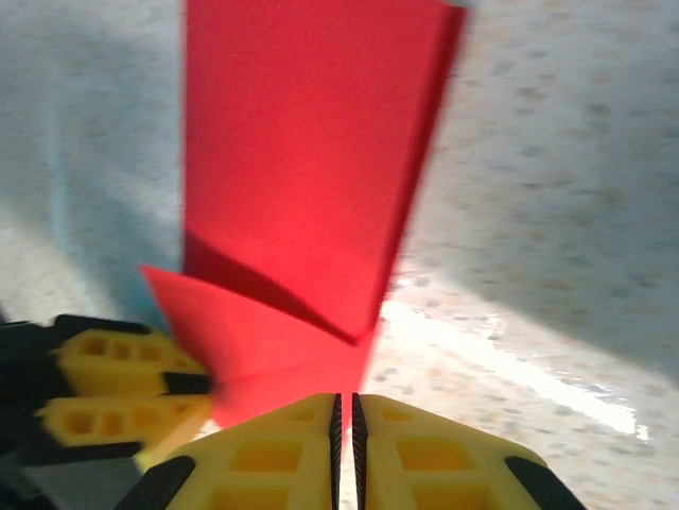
is point [360, 205] further away than 20 cm from cam
A. No
B. Yes
A. No
How far does point [40, 458] lie from the point of view of this shot?
A. 5.6 cm
B. 8.8 cm
C. 3.5 cm
D. 13.8 cm
D. 13.8 cm
Is point [396, 118] set back farther from the camera than point [64, 184]?
A. Yes
B. No
B. No
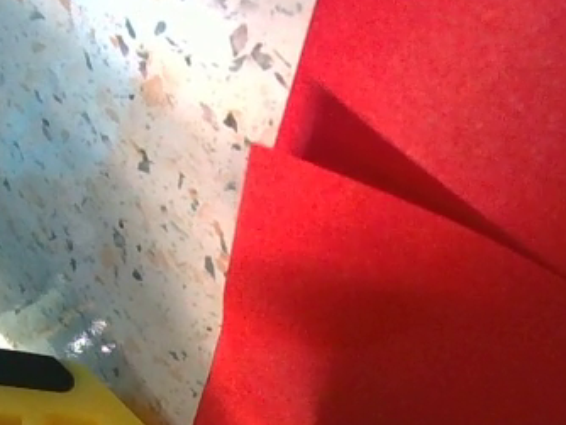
is point [480, 371] further away than 4.9 cm from cam
A. No
B. Yes
B. Yes
How far does point [227, 273] lie from the point of view of this shot?
A. 2.0 cm
B. 4.2 cm
C. 8.9 cm
C. 8.9 cm
Is point [461, 148] set back farther from the camera than point [14, 70]?
A. Yes
B. No
B. No
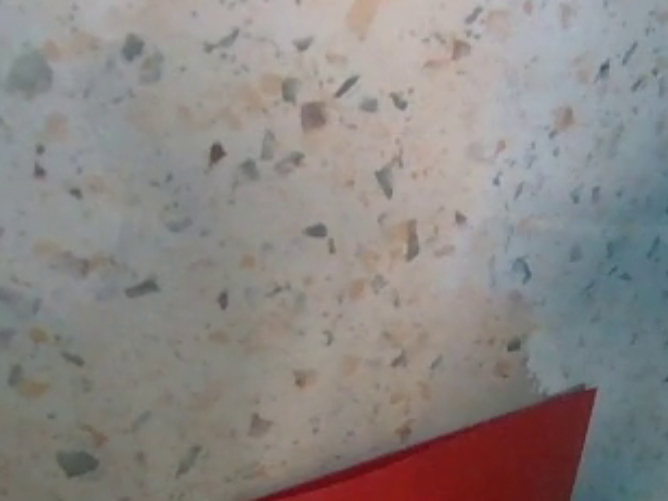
is point [68, 489] further away than 4.7 cm from cam
A. Yes
B. No
A. Yes
How far does point [413, 465] lie from the point of view of this shot?
A. 7.1 cm
B. 10.7 cm
B. 10.7 cm
